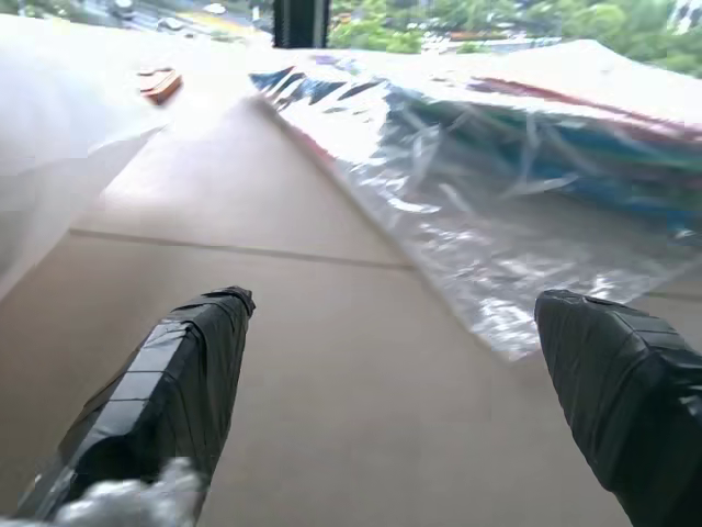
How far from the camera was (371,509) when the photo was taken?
0.102 meters

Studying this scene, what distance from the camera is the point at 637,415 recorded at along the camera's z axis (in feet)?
0.213

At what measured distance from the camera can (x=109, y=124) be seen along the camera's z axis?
0.238m

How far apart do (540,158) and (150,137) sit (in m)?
0.212

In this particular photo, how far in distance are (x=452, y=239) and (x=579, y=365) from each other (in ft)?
0.371

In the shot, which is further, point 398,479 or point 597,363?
point 398,479

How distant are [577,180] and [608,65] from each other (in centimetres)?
23.6

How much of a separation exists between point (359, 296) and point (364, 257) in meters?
0.024

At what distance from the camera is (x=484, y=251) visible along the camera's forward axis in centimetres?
18.7

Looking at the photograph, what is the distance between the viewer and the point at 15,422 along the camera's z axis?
106 millimetres

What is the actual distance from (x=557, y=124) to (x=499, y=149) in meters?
0.034

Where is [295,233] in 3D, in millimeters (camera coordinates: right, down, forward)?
(-22, -13, 190)

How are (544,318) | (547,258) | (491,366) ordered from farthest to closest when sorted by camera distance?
(547,258)
(491,366)
(544,318)

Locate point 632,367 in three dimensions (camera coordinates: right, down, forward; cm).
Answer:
(4.5, 1.6, 6.7)

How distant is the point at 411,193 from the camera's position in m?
0.211

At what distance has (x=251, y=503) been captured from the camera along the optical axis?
98 mm

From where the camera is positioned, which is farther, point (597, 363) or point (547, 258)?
point (547, 258)

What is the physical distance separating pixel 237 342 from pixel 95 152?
0.573ft

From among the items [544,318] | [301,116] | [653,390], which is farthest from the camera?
[301,116]

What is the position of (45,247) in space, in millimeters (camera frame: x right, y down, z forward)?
(-113, -6, 159)

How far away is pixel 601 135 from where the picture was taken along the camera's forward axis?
9.00 inches

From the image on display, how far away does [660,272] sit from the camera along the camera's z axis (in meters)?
0.198
